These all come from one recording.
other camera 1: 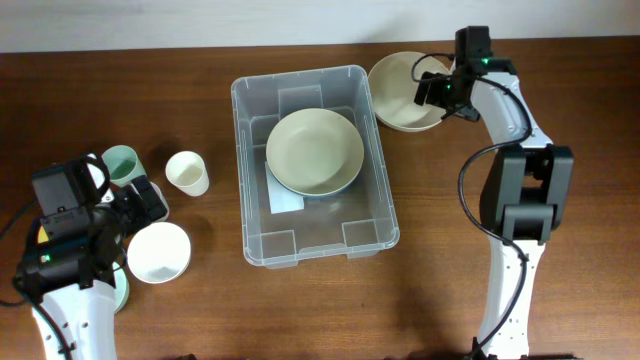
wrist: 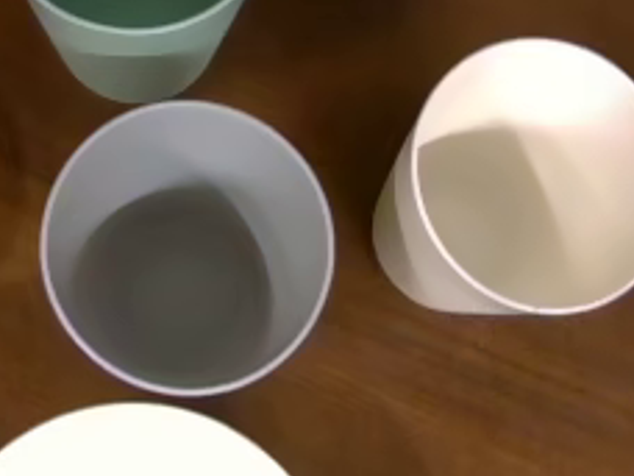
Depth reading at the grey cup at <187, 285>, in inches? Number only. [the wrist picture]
12.2
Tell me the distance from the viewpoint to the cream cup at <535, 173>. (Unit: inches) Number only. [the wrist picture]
12.5
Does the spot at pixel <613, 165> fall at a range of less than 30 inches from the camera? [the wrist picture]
yes
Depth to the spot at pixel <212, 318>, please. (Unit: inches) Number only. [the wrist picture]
12.2
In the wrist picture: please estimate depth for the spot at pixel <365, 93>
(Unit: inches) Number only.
13.4
